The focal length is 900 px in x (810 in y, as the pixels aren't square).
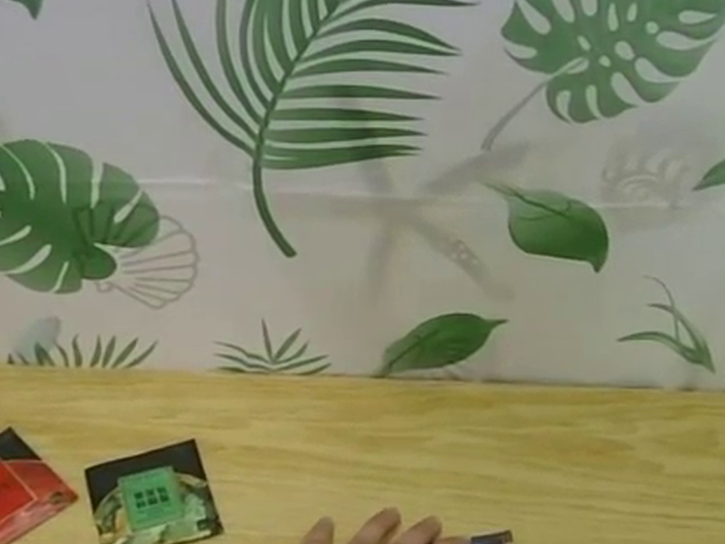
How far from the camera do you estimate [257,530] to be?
2.046ft

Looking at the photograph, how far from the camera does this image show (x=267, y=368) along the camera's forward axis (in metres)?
0.74

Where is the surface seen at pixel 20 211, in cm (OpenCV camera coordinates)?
(-22.9, -4.6, 62.1)

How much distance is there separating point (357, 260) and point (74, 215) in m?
0.20

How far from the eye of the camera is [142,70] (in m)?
0.55

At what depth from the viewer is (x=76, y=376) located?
2.422ft

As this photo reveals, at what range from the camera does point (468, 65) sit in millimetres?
530

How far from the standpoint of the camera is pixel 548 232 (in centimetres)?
61.5

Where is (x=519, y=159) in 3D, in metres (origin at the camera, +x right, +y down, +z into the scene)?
(0.102, -0.081, 0.577)

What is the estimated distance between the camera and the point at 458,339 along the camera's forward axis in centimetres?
70.8

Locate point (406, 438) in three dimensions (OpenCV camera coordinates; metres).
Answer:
(0.034, 0.138, 0.685)

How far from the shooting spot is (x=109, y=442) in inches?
26.72

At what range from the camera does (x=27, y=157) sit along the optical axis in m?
0.59
